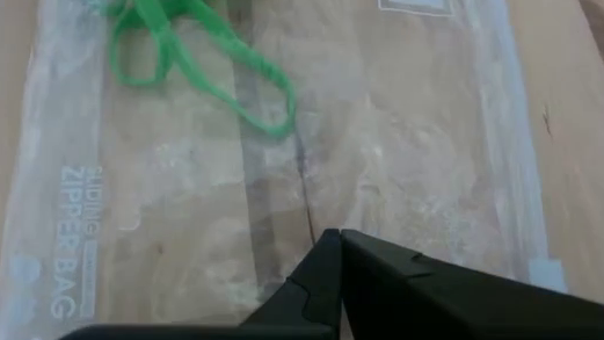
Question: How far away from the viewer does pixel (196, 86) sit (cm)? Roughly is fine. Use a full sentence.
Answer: The range from the camera to pixel (196, 86) is 12cm.

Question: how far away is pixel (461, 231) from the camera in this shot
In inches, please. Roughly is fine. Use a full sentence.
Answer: Along the camera's viewing axis, pixel (461, 231) is 4in out.

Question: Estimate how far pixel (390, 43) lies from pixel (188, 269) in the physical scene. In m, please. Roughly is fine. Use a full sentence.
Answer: From pixel (188, 269) to pixel (390, 43) it is 0.10m.

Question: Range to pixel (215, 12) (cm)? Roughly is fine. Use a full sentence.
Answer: From where the picture was taken, pixel (215, 12) is about 12cm away.

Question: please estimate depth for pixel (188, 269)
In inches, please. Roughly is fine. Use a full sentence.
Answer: In camera coordinates, pixel (188, 269) has a depth of 4in.

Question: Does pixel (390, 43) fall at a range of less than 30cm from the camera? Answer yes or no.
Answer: Yes.

